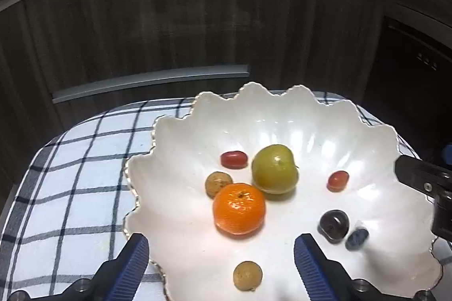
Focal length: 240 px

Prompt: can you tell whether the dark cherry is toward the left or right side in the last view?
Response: right

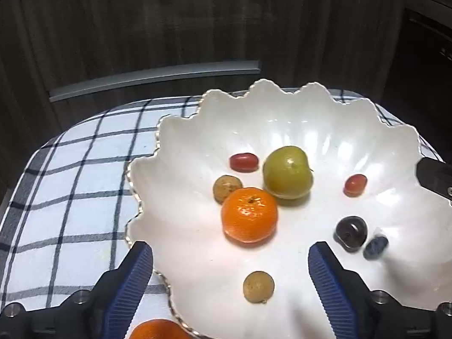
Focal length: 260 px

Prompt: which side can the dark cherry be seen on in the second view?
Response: right

